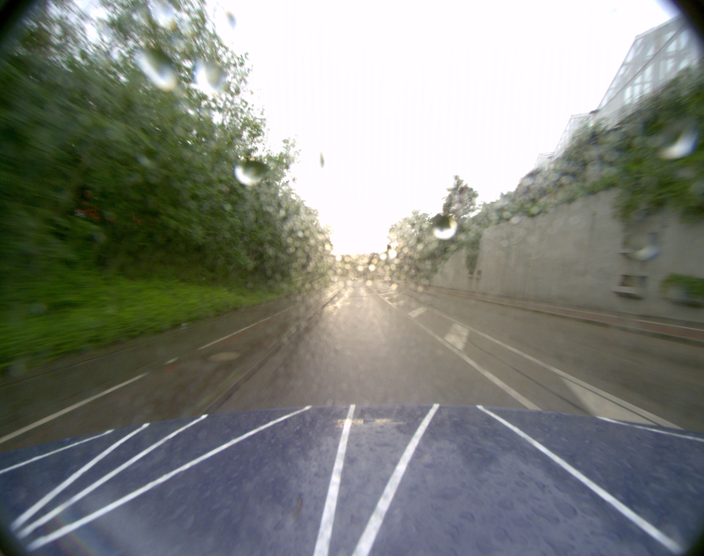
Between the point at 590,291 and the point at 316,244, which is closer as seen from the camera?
the point at 590,291

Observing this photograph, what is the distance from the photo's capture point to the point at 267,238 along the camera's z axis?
15424 mm

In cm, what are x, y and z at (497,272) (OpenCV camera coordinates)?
(1052, -60, 1797)

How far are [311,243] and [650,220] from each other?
27715 millimetres

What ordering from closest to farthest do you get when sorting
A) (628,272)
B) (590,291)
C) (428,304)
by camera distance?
(628,272) → (590,291) → (428,304)

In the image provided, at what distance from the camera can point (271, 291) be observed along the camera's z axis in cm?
1680

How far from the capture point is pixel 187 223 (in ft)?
27.9

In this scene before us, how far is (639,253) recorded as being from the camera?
8572 mm

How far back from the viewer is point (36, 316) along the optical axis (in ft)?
15.7

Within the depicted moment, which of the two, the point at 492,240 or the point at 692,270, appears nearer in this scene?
the point at 692,270

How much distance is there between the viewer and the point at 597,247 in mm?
10074

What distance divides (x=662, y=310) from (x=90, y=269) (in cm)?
1765

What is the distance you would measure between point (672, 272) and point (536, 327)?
3.88 metres

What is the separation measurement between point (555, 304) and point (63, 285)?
700 inches

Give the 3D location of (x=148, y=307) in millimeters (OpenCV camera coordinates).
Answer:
(-5178, 671, 6246)

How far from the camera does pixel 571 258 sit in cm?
1136

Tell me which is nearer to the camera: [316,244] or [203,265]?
[203,265]

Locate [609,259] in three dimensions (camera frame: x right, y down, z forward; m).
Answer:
(9.86, -0.81, 9.52)

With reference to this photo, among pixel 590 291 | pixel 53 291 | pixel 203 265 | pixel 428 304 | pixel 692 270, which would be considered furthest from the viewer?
pixel 428 304

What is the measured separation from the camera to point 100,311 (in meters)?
5.44

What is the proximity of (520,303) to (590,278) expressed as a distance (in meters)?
4.71

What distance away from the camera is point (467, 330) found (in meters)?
8.97

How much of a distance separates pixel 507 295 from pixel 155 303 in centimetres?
1821
